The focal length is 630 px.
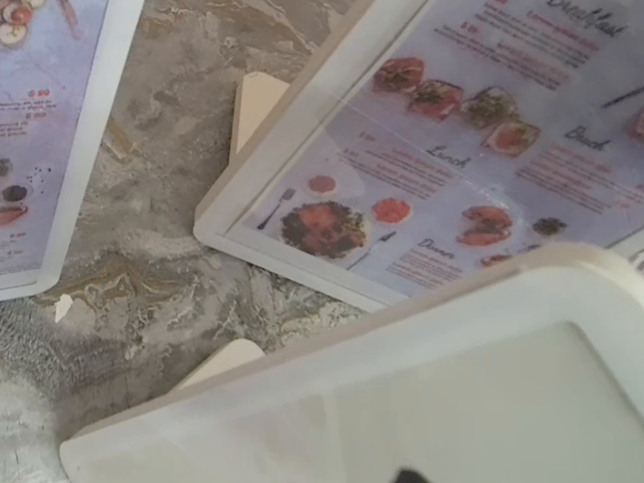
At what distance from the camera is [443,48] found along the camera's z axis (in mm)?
237

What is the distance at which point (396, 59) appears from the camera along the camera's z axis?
23.9 centimetres

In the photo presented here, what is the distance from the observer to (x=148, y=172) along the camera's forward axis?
313 mm

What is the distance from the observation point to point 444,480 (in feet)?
0.53

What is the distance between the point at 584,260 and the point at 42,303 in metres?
0.22

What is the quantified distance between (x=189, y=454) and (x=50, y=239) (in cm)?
9.0

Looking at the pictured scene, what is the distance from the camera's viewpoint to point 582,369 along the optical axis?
0.14 metres

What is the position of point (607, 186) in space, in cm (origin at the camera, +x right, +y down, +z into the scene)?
(10.5, -2.3, 29.5)

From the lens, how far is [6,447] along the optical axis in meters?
0.25

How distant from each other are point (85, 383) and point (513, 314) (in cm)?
19.9

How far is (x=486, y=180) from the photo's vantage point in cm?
28.9

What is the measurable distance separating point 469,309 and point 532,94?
0.456 feet

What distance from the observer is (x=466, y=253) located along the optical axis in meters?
0.33

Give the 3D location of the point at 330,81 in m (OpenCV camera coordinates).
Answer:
(0.002, -0.056, 0.244)

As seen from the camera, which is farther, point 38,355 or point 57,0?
point 38,355

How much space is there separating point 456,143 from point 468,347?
0.14 metres

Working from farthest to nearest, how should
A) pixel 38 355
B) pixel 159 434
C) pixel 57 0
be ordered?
pixel 38 355, pixel 159 434, pixel 57 0

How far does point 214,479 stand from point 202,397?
0.095ft

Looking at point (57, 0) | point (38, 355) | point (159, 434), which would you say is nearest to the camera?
point (57, 0)

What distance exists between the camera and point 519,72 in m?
0.25

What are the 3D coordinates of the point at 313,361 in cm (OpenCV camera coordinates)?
(-0.4, 2.7, 16.5)
